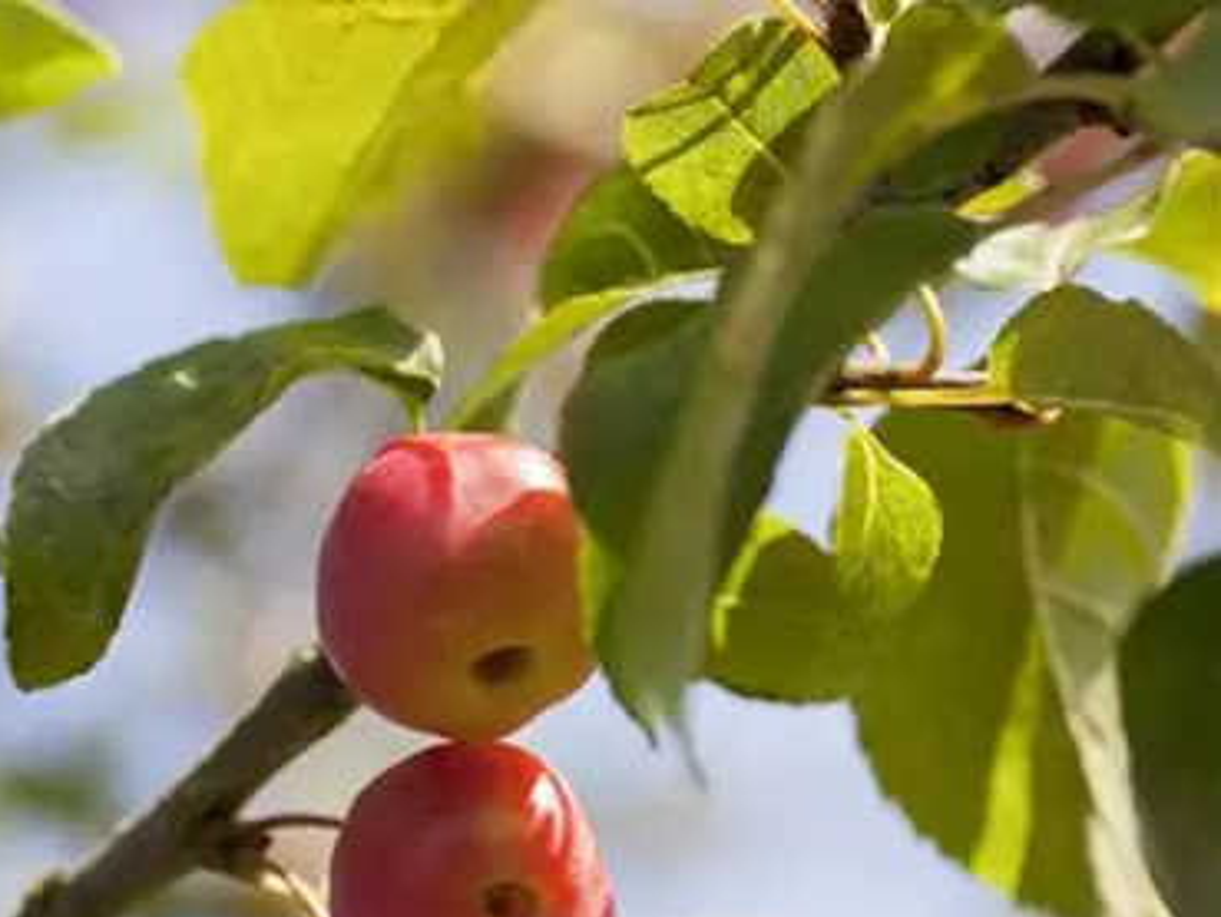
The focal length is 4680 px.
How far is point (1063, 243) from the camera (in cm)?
49.8
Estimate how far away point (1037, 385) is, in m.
0.449
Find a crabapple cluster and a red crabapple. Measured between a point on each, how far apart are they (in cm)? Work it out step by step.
Crabapple cluster: at (454, 839), depth: about 43.6 cm
Red crabapple: at (454, 584), depth: about 41.8 cm
Difference across the image: about 2.3 cm
Depth difference = 43.6 - 41.8 = 1.8 cm
Total distance = sqrt(difference across the image^2 + depth difference^2) = sqrt(2.3^2 + 1.8^2) = 2.9 cm
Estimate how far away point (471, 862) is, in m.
0.434
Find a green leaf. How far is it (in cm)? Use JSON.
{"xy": [1027, 663], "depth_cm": 55.3}
